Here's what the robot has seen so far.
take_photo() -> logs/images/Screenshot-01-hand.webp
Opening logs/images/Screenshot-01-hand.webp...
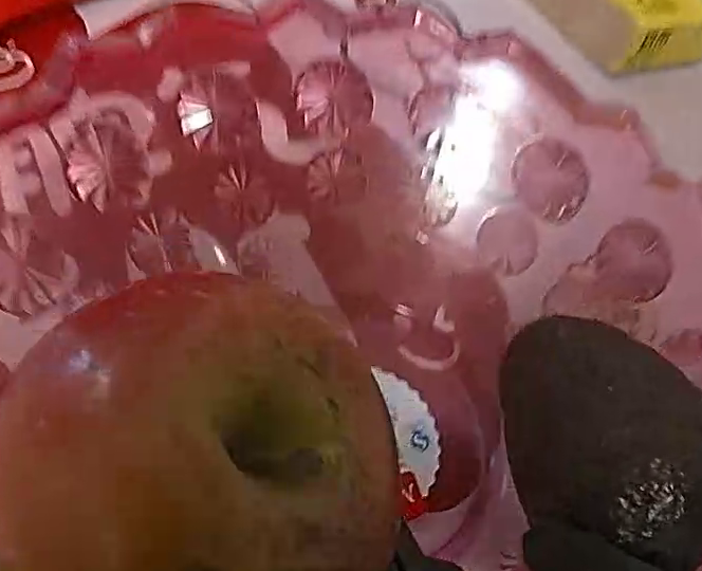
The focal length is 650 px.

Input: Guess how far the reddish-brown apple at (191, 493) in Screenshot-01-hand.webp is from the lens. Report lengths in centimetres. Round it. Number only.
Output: 7
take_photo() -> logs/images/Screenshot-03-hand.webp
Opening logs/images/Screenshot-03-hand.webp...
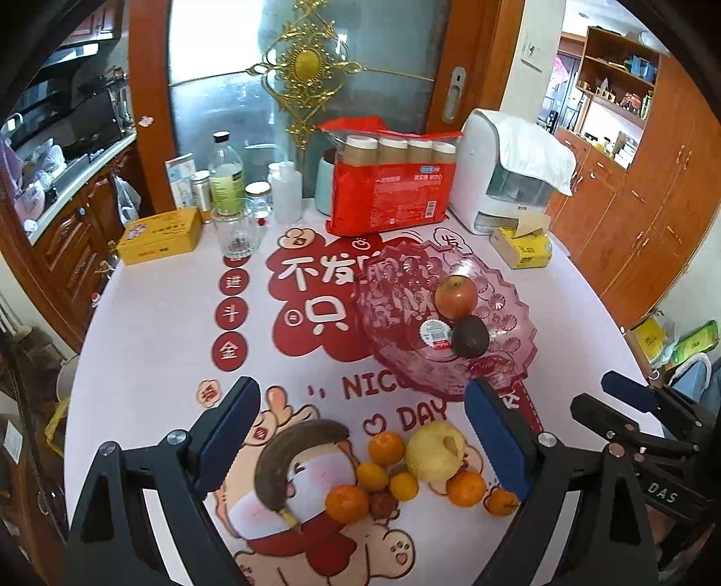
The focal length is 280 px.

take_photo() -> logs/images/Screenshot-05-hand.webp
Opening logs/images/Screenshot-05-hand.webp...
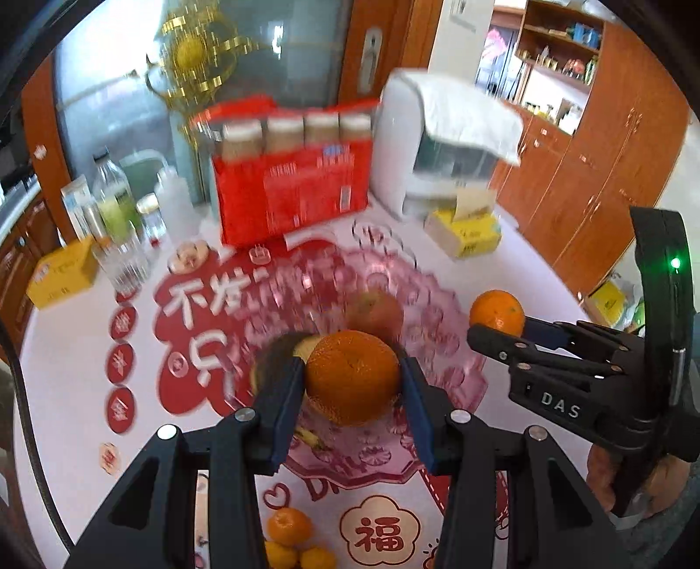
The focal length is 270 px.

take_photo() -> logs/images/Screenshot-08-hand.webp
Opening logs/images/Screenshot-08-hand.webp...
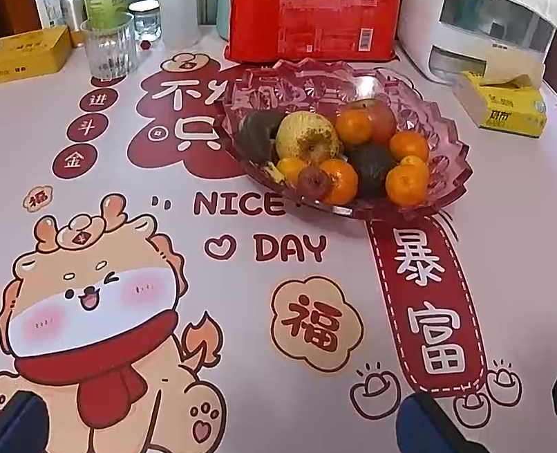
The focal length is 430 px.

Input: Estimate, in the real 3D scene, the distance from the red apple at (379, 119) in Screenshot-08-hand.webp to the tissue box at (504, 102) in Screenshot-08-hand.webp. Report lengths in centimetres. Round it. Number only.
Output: 27
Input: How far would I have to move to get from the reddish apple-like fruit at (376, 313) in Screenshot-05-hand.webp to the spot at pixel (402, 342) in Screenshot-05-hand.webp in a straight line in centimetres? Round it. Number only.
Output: 7
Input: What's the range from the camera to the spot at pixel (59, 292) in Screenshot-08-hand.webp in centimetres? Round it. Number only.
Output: 34
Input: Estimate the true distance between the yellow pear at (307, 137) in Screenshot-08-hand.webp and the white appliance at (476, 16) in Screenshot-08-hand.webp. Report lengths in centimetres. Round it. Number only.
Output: 42
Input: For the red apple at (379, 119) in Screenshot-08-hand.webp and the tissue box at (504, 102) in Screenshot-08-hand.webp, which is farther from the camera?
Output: tissue box
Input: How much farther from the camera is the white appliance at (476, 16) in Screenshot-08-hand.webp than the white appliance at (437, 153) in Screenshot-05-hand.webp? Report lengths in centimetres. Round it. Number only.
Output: 17
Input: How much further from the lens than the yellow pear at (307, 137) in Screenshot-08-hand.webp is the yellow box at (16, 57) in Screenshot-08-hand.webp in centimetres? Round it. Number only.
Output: 15
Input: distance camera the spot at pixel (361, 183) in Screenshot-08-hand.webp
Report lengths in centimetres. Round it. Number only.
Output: 42
